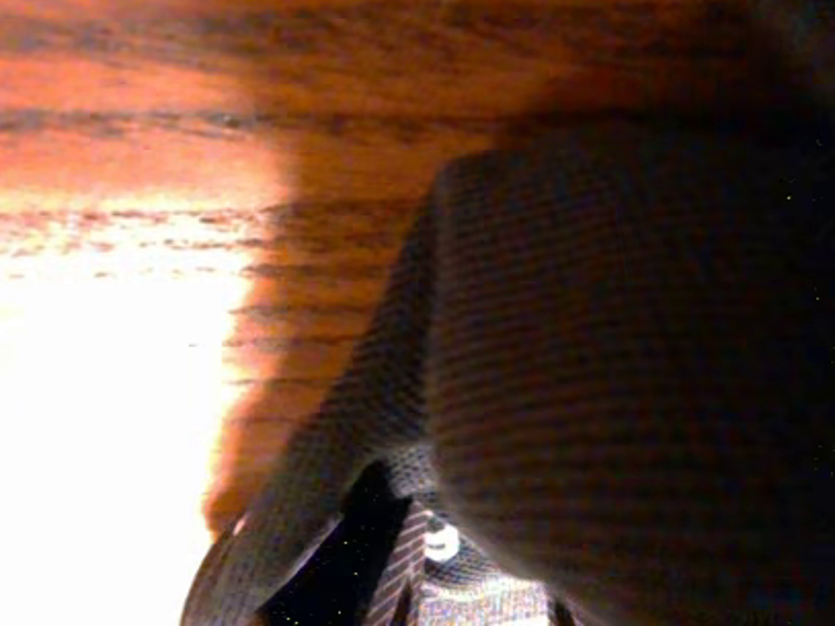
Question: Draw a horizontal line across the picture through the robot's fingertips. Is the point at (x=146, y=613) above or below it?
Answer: below

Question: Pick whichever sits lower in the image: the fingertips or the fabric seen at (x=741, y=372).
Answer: the fingertips

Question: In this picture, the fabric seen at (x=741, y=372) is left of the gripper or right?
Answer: right

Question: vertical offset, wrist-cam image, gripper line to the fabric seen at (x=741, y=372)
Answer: up 1.6 inches

